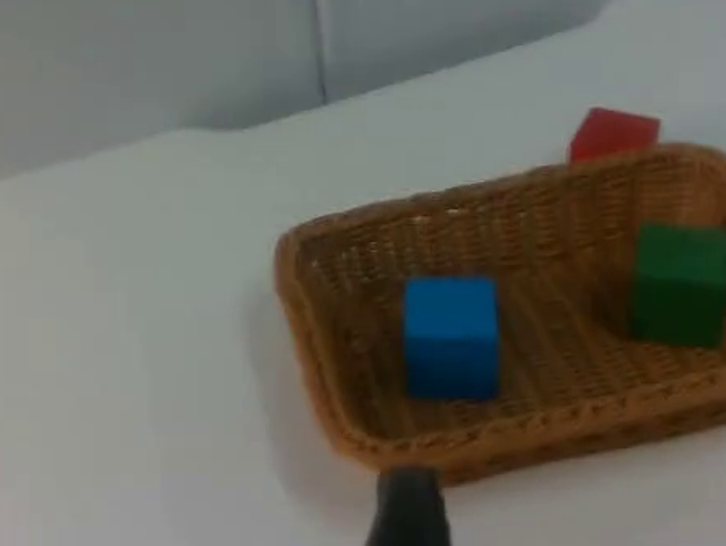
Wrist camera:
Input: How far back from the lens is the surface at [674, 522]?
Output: 51.2 cm.
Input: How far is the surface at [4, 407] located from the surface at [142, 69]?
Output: 30.1 cm.
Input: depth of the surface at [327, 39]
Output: 82.9 cm.
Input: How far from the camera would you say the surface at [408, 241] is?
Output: 62.2 cm.
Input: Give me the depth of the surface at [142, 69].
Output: 77.0 cm.
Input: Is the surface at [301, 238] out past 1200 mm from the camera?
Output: No.
